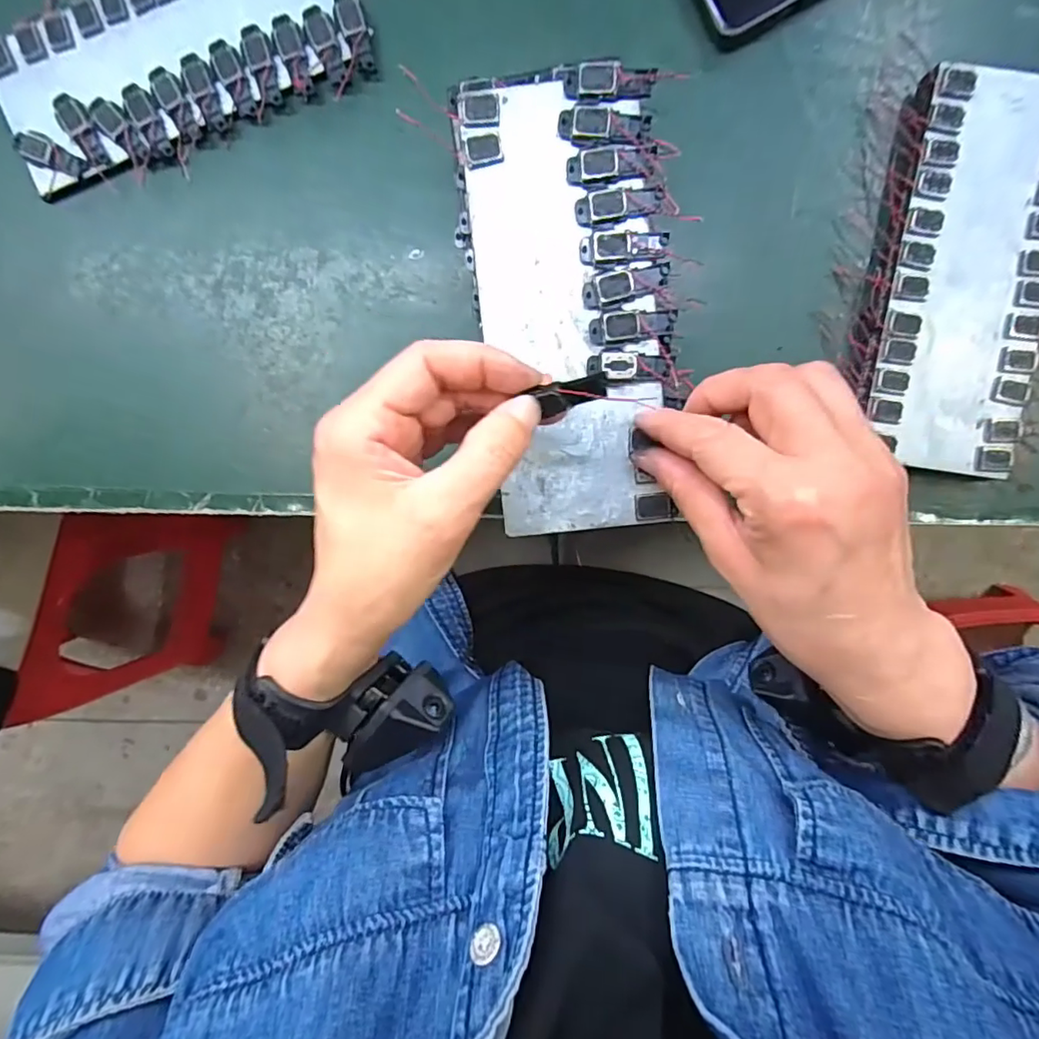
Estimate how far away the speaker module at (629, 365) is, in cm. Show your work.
Edges: (586, 367), (672, 367)
Physical size ≈ 4.0 cm
Size in the image = 672 − 586 = 86 px
Focal length ≈ 560 px
Distance = focal length × physical size ÷ size in the image = 560 × 4.0 ÷ 86 = 26.0 cm
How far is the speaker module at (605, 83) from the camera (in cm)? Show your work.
Edges: (563, 80), (657, 80)
Physical size ≈ 4.1 cm
Size in the image = 657 − 563 = 94 px
Distance = focal length × physical size ÷ size in the image = 560 × 4.1 ÷ 94 = 24.4 cm
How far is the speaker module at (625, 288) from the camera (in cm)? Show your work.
Edges: (582, 293), (667, 283)
Physical size ≈ 4.0 cm
Size in the image = √((667 − 582)² + (293 − 283)²) = 86 px
Distance = focal length × physical size ÷ size in the image = 560 × 4.0 ÷ 86 = 26.0 cm
